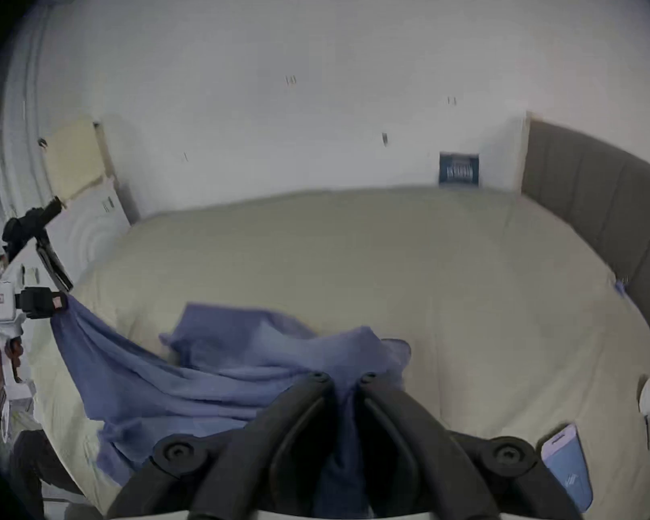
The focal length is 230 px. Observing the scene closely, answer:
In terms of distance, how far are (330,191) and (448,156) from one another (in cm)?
51.1

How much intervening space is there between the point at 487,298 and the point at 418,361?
17.7 cm

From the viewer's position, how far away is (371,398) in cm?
7.3

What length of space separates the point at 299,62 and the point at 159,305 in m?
0.937

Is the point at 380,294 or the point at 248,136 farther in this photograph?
the point at 248,136

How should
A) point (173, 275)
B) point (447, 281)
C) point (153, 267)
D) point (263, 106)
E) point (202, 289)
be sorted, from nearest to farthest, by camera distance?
point (447, 281) < point (202, 289) < point (173, 275) < point (153, 267) < point (263, 106)

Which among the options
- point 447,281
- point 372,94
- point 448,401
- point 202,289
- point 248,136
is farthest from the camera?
point 248,136

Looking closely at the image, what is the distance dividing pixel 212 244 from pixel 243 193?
475 mm

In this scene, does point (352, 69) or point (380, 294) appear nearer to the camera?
point (380, 294)

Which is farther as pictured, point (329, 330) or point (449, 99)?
point (449, 99)

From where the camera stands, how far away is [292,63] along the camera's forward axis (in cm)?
67.3

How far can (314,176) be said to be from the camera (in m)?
0.948

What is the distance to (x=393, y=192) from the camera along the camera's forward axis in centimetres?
78.5

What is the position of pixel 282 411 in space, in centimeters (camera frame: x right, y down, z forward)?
(-1.6, 5.2, 6.7)

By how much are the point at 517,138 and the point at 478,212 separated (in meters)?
0.515

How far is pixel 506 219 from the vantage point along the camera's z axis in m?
0.508

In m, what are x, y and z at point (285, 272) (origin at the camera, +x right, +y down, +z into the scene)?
(-0.086, 0.027, 0.494)

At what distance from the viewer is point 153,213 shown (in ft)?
4.056

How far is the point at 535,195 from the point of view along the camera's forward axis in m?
0.566

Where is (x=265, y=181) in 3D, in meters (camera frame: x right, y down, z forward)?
(-0.280, -0.361, 1.001)

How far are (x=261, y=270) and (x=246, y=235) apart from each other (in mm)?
214

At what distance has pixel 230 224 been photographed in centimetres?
79.0

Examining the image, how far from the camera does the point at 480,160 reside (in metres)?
0.749
